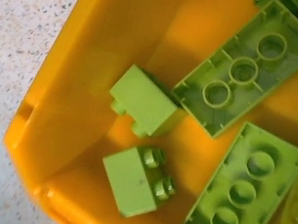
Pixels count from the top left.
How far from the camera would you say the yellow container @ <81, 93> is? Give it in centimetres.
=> Roughly 16.6 cm
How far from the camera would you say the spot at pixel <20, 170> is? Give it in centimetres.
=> Roughly 16.4 cm
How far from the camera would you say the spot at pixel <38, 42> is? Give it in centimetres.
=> Roughly 23.9 cm
